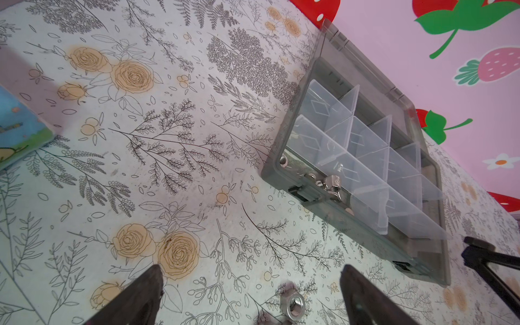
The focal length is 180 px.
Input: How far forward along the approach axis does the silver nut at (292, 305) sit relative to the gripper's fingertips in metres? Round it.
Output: About 0.05 meters.
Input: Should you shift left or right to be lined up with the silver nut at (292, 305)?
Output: Right.
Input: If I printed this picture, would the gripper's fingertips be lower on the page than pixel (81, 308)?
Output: No.
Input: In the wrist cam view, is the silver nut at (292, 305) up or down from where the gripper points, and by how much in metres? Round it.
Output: Down: 0.12 meters.
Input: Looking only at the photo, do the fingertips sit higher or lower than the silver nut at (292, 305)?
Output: Higher.
